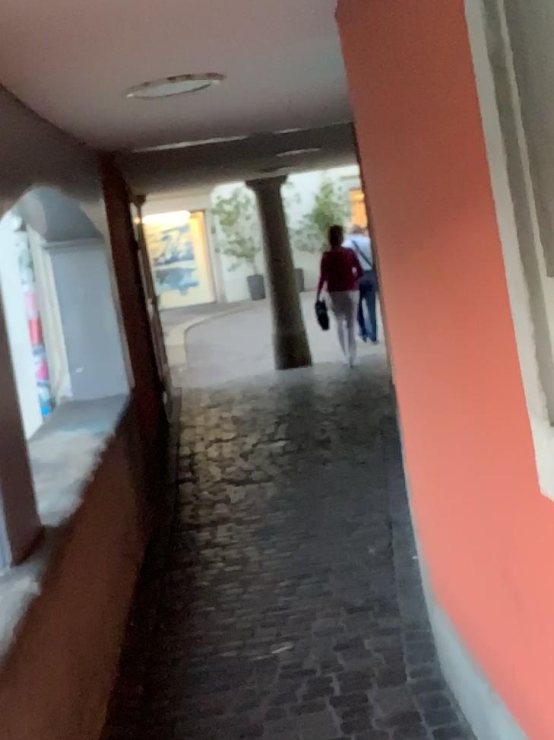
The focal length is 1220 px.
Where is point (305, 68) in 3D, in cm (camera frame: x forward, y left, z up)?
(450, -10, 111)

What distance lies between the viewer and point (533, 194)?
208cm

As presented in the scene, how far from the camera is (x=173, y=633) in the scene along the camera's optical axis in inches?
168

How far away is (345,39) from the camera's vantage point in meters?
3.01

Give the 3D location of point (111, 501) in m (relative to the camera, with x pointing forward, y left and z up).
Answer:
(4.22, 0.57, -0.45)

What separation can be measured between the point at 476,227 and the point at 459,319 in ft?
0.81

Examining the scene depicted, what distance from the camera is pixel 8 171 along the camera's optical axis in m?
3.78

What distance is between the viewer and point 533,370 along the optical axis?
219cm

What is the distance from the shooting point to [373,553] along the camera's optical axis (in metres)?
4.95

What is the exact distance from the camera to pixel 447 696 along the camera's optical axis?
3213 mm

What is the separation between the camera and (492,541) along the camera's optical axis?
258 cm

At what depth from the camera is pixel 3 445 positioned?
311 cm

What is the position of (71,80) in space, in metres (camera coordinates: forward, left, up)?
(4.05, 0.68, 0.96)
